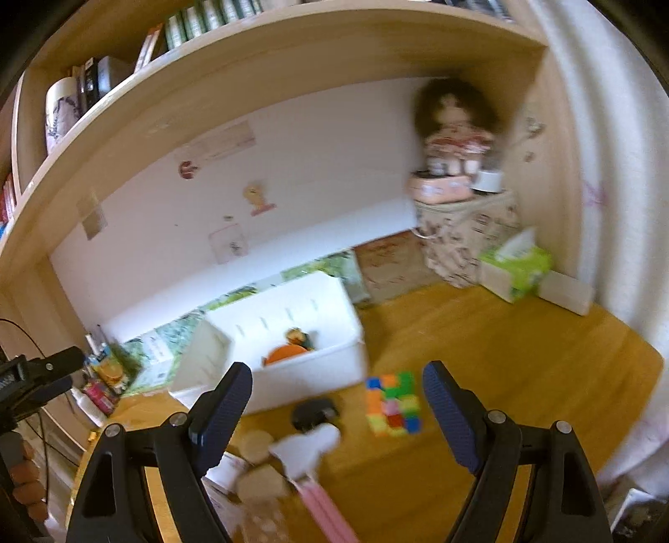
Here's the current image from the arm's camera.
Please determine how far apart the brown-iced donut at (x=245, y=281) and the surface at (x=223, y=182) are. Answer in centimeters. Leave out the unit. not in this picture
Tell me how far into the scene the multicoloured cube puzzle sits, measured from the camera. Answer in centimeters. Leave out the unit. 24.5
